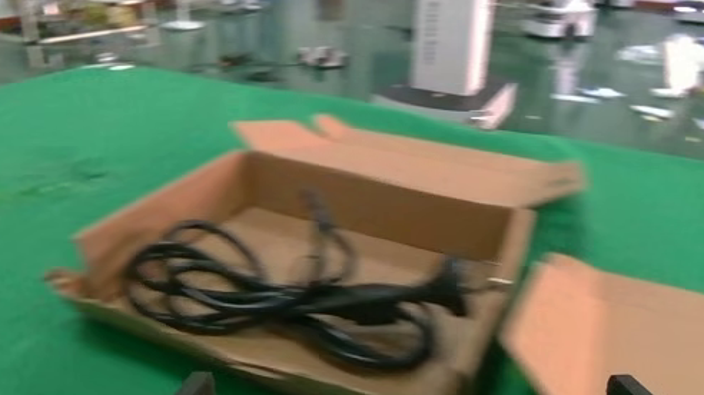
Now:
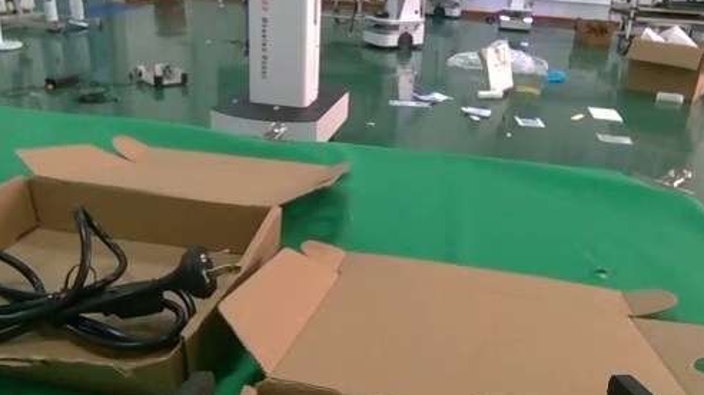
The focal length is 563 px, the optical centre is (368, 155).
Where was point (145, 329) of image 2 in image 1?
[378, 341]
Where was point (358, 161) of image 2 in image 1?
[584, 159]
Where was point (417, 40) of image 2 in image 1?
[585, 31]
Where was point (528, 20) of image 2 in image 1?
out of view
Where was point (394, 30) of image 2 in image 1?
[559, 20]
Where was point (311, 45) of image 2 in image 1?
[480, 31]
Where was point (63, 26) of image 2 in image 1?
[237, 9]
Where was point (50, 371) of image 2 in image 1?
[296, 385]
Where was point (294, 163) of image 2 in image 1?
[511, 157]
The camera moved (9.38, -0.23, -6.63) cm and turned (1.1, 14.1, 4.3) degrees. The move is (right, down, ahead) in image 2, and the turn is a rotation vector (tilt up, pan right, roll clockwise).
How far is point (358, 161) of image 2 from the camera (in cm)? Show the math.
In image 1: (584, 159)
Lens distortion: small
Corrected for the turn = (584, 159) rotated by (-1.1, -14.1, -4.3) degrees = (436, 159)
Shift in x = 436 − 358 = 78 px
Pixels from centre = 436 − 368 = 68 px
Depth = (focal length × move right − pixels from centre × move ahead) ÷ shift = (563 × 9.38 − 68 × (-6.63)) ÷ 78 = (5280.94 − (-450.84)) ÷ 78 = 5731.78 ÷ 78 = 73.5 cm
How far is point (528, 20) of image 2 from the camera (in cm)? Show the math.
In image 1: out of view, so can't triangulate
Depth ≈ 679.0 cm
